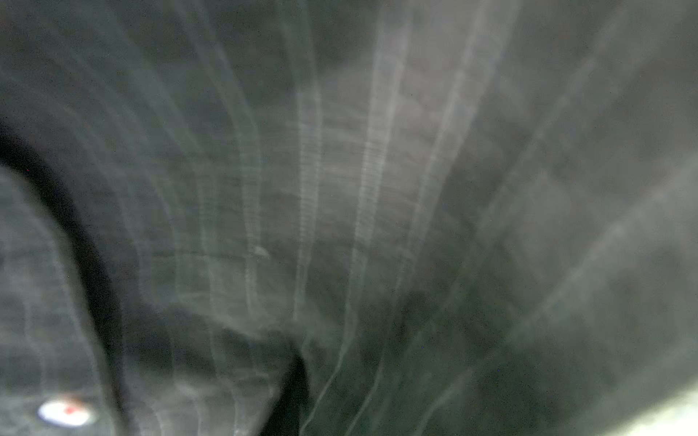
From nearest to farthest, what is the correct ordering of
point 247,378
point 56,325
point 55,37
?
point 55,37, point 56,325, point 247,378

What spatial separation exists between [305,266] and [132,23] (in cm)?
6.0

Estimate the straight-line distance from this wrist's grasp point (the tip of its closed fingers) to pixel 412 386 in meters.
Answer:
0.032

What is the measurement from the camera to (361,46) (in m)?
0.042

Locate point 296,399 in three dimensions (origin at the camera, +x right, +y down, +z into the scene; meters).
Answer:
(-0.014, 0.047, 0.069)

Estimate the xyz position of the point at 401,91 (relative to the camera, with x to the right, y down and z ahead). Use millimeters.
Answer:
(10, -23, 45)

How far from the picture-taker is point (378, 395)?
7.7cm

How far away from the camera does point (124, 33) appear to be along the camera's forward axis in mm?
43

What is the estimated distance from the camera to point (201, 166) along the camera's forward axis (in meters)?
0.055

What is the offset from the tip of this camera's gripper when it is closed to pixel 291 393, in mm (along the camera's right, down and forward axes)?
(-15, -5, -23)

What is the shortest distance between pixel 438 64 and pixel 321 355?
83mm

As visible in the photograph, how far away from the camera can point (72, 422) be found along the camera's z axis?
78 mm

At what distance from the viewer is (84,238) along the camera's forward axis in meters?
0.060

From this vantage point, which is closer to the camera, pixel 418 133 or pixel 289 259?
pixel 418 133

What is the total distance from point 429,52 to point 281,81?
0.027 meters

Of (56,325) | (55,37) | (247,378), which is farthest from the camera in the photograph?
(247,378)

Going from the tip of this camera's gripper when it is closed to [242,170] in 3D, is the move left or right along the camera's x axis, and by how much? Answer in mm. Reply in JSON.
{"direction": "left", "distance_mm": 23}

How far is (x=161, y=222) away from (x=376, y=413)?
81mm

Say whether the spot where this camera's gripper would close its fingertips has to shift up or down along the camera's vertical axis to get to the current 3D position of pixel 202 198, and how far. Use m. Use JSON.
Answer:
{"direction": "up", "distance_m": 0.057}

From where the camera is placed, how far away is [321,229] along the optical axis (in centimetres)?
6.6

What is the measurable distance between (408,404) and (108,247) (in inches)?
3.53

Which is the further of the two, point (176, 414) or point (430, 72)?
point (176, 414)

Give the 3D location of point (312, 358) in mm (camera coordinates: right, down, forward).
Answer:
(-11, 43, 84)

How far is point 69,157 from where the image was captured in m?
0.051

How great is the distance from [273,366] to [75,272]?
6.2cm

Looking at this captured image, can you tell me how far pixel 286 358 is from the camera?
3.37 inches

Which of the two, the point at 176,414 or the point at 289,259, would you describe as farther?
the point at 176,414
